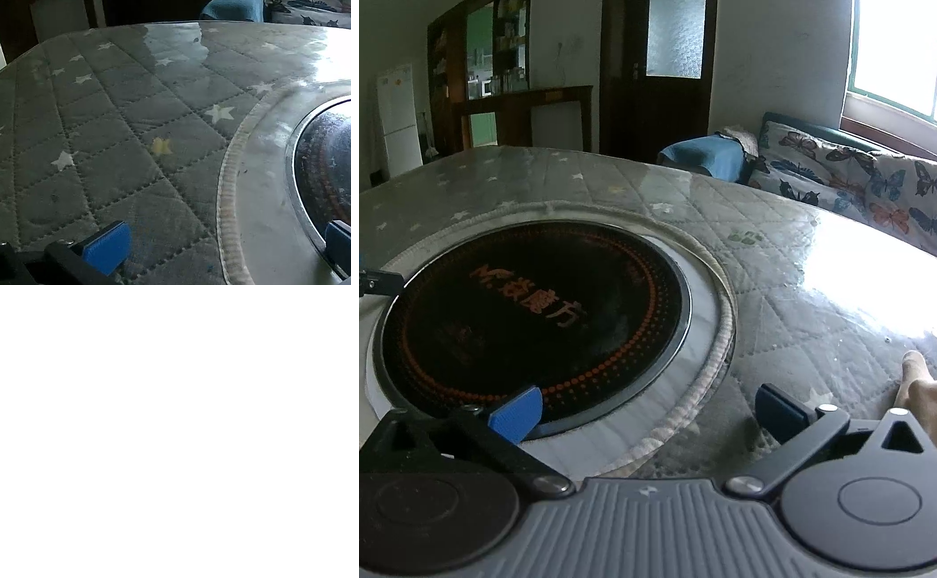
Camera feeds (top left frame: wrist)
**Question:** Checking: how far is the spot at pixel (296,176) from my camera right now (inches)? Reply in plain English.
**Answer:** Seen from the camera, the spot at pixel (296,176) lies at a depth of 7.0 inches.

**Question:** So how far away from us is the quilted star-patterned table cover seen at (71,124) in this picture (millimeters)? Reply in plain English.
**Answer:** The quilted star-patterned table cover seen at (71,124) sits 260 millimeters from the camera.

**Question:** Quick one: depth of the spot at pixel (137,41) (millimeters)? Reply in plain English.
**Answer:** The spot at pixel (137,41) is at a depth of 433 millimeters.

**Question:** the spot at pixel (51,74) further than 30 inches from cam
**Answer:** nope

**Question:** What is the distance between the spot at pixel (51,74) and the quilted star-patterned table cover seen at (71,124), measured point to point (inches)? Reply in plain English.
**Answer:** The direct distance between the spot at pixel (51,74) and the quilted star-patterned table cover seen at (71,124) works out to 6.3 inches.

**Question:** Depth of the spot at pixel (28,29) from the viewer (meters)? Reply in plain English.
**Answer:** The range from the camera to the spot at pixel (28,29) is 2.314 meters.

